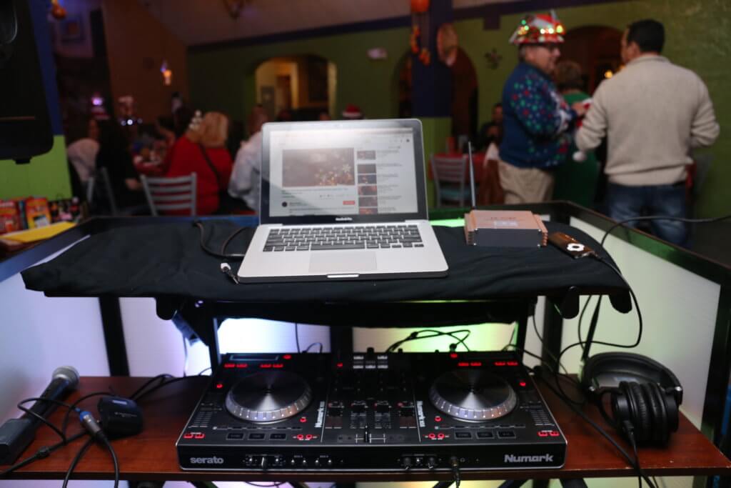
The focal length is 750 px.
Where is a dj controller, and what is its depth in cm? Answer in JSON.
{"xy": [372, 414], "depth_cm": 120.9}
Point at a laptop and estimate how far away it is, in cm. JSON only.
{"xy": [343, 204], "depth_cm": 135.9}
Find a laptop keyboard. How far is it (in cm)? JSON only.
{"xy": [343, 237], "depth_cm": 127.9}
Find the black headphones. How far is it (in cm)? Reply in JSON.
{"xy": [634, 394], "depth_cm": 118.6}
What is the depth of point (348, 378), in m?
1.305
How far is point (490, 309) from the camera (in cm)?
138.7
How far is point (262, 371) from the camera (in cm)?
131.4
